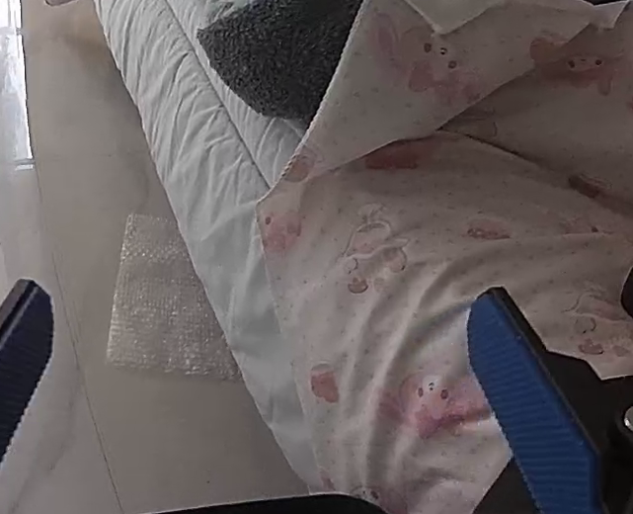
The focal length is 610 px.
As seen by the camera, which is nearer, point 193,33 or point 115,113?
point 193,33

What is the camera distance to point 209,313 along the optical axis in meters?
0.833

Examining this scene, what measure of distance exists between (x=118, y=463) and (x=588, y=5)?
64.4cm

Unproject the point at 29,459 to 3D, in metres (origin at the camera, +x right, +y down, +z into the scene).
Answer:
(-0.316, 0.247, 0.618)

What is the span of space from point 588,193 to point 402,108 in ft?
0.610

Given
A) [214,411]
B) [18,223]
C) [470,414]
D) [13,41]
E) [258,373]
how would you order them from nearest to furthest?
1. [470,414]
2. [258,373]
3. [214,411]
4. [18,223]
5. [13,41]

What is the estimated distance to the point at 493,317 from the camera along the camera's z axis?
4.50 inches

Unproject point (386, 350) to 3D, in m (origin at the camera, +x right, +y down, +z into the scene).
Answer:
(0.044, 0.059, 0.377)

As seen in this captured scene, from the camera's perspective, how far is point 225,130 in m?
0.549

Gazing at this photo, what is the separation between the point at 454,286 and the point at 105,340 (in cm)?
54.5

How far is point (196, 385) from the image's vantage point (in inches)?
29.48

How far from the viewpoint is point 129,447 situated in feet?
2.192

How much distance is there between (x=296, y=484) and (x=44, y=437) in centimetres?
29.5

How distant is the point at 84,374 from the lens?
718 mm

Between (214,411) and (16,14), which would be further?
(16,14)

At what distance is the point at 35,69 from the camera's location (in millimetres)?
1152

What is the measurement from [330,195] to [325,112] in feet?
0.228

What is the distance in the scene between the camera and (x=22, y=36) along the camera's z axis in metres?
1.236

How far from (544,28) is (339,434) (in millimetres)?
311

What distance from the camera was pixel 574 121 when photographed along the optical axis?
0.419 meters

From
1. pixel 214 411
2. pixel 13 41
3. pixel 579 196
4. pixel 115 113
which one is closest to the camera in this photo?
pixel 579 196

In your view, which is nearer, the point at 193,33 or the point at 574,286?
the point at 574,286

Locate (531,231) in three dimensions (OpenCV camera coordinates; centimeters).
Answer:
(14.1, -1.2, 38.3)
